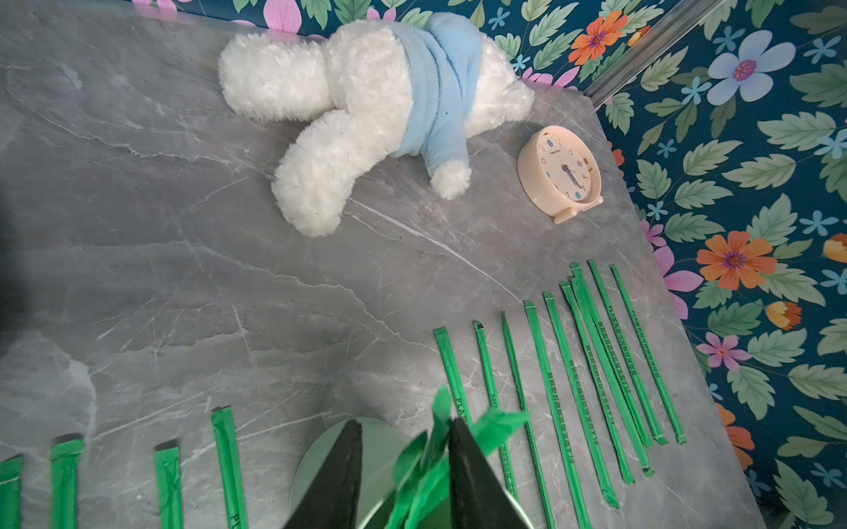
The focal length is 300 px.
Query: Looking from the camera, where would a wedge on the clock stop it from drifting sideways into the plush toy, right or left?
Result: Left
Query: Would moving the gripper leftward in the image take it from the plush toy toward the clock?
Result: No
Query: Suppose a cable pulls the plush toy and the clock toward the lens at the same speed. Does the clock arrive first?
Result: No
